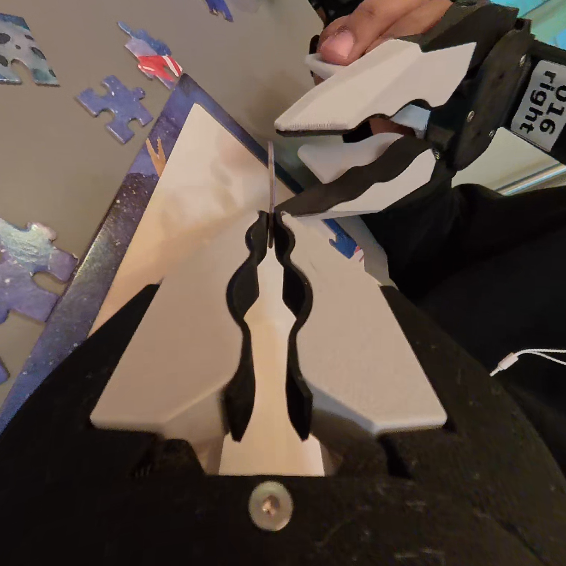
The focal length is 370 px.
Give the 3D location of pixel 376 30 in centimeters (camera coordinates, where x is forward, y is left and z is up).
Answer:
(16.2, -4.3, 11.7)

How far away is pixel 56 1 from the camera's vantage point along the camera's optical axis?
0.166 metres

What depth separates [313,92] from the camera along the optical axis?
5.24 inches

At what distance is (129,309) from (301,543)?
60 millimetres

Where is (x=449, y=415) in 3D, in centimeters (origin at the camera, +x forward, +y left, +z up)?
(6.8, -2.9, -2.3)

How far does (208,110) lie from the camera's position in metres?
0.232

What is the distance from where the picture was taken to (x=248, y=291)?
10.3cm

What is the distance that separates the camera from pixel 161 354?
7.8 centimetres

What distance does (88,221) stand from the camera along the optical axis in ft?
0.482

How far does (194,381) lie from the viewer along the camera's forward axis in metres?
0.073

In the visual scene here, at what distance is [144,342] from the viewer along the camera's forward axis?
8.0cm

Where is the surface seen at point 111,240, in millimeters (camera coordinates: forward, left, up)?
(153, 72, 19)

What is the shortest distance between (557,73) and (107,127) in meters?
0.226

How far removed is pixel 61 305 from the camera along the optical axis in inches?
5.13
